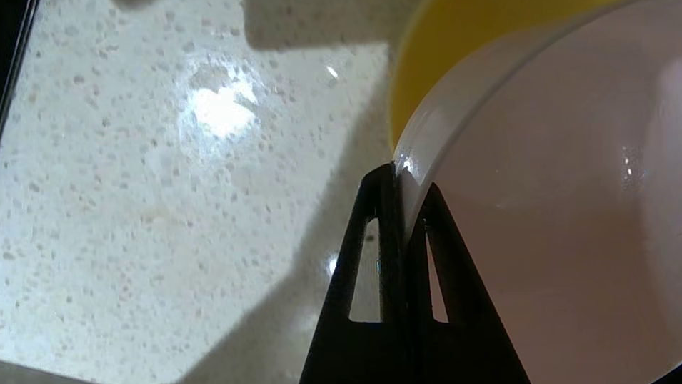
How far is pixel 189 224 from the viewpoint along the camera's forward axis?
8.95 inches

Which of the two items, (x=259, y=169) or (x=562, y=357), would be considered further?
(x=259, y=169)

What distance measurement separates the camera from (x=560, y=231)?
0.181m

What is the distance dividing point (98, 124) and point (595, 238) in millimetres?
208

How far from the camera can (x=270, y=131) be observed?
0.684 feet

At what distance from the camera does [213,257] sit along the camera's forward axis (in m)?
0.238

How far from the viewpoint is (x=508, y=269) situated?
0.179m

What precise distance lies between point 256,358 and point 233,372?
18 millimetres

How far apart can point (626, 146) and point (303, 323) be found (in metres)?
0.187

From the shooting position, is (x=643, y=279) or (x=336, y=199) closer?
(x=643, y=279)

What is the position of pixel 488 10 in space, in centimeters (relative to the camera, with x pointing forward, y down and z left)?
(19.3, -7.5, -6.2)

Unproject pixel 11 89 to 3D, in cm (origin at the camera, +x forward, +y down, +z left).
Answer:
(18.4, -4.0, 12.9)

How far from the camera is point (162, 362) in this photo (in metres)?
0.273

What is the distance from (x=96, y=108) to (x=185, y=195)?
0.172 ft

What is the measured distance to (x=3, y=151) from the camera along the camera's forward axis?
0.199m

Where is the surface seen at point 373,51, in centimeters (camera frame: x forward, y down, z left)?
(19.6, -5.9, -1.4)

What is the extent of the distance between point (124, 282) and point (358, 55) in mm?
164

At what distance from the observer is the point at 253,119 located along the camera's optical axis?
0.204m

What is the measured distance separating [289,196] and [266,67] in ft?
0.205

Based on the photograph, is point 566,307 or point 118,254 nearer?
point 566,307

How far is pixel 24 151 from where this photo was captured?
7.86 inches
